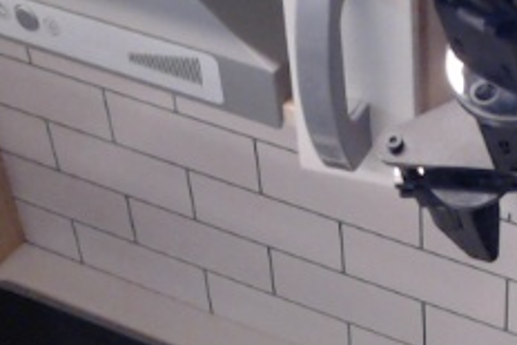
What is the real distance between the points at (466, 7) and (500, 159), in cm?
7.1
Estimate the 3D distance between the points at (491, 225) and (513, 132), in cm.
8.3
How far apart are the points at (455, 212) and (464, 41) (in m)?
0.086
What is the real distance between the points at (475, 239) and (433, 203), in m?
0.028
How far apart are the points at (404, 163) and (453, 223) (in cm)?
3.1
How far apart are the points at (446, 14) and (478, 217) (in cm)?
10.8
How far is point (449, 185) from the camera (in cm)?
43.6
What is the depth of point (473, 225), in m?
0.447
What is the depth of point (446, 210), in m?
0.437
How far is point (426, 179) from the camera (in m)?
0.437
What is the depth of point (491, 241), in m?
0.475
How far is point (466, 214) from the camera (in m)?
0.440
